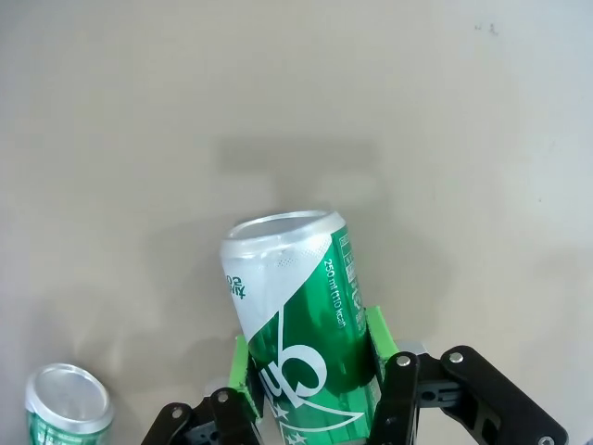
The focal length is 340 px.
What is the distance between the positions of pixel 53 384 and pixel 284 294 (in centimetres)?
13.7

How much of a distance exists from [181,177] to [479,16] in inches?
8.80

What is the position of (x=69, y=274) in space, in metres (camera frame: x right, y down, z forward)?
(-0.110, 0.022, 0.141)

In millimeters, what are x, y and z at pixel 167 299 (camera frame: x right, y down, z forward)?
(-60, 34, 153)

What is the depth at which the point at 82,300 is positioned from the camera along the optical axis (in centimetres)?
14.3

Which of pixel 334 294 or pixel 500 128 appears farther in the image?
pixel 500 128

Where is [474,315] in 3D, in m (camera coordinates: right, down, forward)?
(0.119, 0.056, 0.192)

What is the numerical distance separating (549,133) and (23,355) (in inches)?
15.09

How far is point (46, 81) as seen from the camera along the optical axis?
0.419 feet

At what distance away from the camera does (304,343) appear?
0.11 meters

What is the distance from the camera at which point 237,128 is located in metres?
0.15

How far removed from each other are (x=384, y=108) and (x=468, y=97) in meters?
0.06

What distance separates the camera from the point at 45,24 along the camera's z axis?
0.12 metres

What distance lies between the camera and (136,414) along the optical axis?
0.15 meters

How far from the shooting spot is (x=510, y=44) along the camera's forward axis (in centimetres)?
18.3

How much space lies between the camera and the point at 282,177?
158 millimetres

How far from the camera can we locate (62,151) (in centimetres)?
13.4

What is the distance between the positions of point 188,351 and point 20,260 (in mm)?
102

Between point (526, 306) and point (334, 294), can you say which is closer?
point (334, 294)

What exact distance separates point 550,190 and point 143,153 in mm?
272

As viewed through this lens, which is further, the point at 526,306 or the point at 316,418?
the point at 526,306
